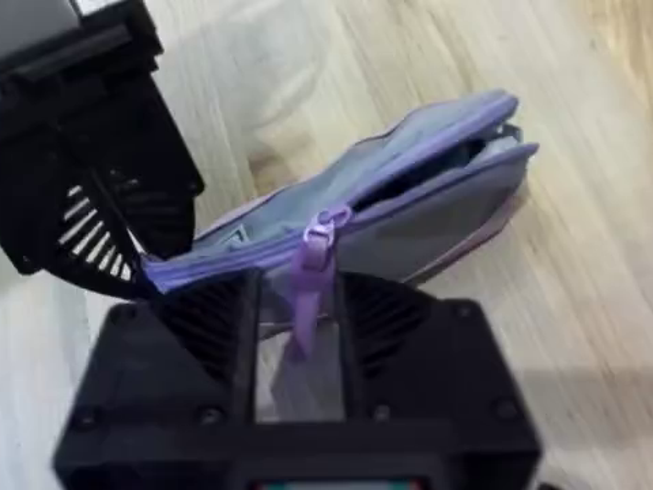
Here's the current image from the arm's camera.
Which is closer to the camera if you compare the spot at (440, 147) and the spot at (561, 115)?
the spot at (440, 147)

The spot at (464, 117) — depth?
209 mm

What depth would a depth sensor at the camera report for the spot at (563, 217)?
290 mm

